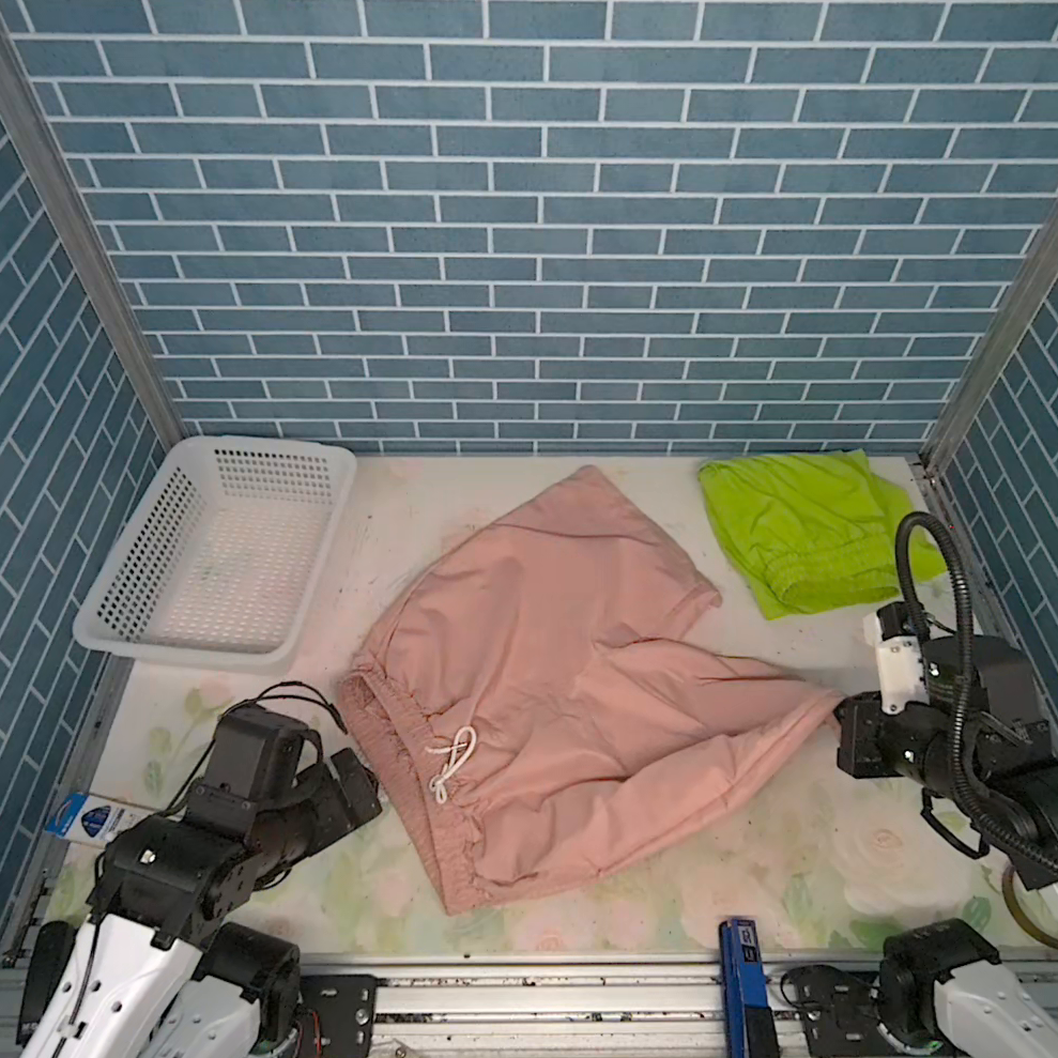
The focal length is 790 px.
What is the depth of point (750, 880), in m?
0.841
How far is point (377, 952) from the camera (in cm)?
79.9
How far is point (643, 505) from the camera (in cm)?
119.0
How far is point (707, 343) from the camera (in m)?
1.121
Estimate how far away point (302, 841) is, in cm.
65.4
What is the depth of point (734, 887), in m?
0.835
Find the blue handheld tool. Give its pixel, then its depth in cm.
(740, 943), 76.5 cm
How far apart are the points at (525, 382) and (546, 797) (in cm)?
60.4
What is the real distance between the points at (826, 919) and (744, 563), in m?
0.456
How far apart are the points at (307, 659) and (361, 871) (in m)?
0.282
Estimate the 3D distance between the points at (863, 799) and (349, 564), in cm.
72.3
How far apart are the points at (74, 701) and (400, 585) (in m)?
0.426
